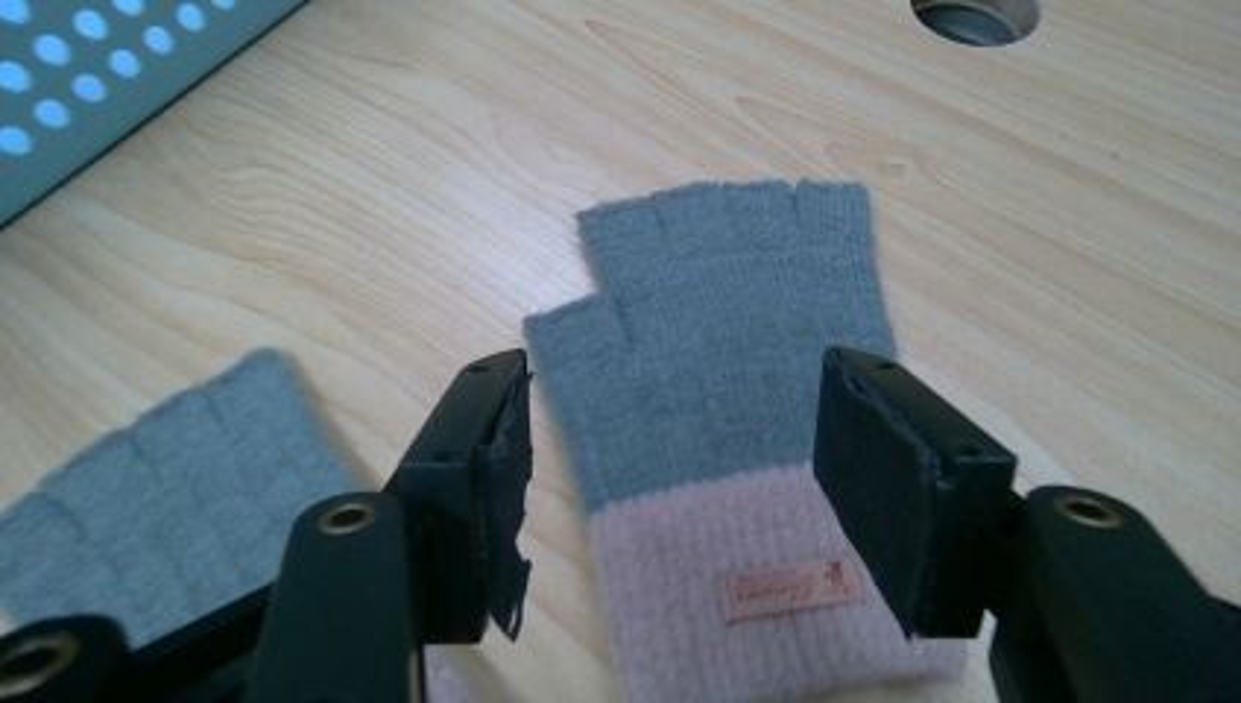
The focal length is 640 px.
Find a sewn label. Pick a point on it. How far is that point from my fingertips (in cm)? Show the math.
Where the fingertips would meet: pixel (669, 388), depth ≈ 11.2 cm
Sewn label: pixel (812, 584), depth ≈ 14.6 cm
Forward = object depth - fingertip depth = 14.6 - 11.2 = 3.4 cm
Right of the fingertips ≈ 3.5 cm
Down from the fingertips ≈ 4.7 cm
Distance = √(forward² + right² + down²) = √(3.4² + 3.5² + 4.7²) = 6.8 cm
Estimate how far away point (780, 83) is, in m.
0.245
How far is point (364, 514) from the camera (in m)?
0.066
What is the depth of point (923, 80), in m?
0.241
